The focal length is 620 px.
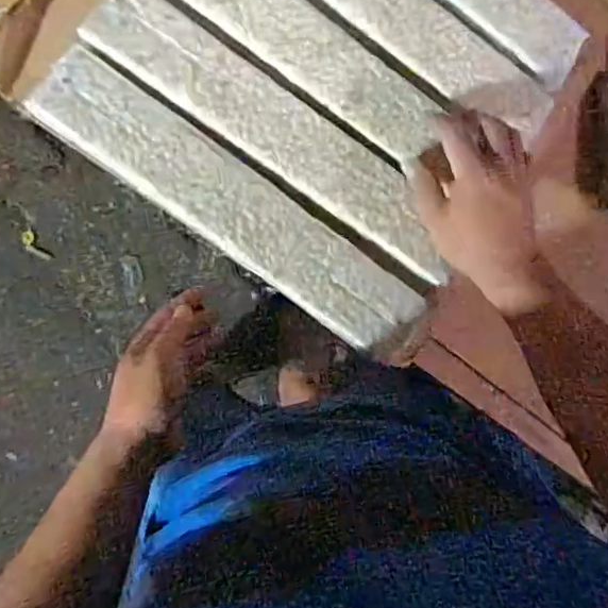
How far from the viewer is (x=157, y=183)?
50.1cm

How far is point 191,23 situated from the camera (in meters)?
0.503

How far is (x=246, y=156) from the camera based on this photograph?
516mm

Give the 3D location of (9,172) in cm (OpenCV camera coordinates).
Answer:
(-60.0, -27.1, 129.4)

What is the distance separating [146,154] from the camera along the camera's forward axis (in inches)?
19.69

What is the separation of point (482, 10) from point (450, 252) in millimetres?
235

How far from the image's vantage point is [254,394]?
0.542m

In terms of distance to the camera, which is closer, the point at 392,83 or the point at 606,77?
the point at 392,83

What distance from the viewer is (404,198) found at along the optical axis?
53.3 cm

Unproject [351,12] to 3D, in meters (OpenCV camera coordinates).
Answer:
(0.041, -0.255, 0.522)

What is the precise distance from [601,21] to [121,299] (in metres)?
1.039

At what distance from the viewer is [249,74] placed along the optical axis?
511 mm

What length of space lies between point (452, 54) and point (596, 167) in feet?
0.670

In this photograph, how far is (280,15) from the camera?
1.676 feet

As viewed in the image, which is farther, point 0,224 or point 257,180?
point 0,224

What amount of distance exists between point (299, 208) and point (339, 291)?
0.079 metres

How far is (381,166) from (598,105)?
258 mm

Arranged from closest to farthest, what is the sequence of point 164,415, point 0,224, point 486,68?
point 164,415 → point 486,68 → point 0,224

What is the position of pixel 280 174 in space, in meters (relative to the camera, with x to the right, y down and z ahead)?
(-0.020, -0.110, 0.519)

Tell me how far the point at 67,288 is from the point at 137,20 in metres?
0.903

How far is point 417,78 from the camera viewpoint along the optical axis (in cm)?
53.8

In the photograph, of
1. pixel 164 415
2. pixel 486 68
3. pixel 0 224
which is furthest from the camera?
pixel 0 224

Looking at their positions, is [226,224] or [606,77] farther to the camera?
[606,77]
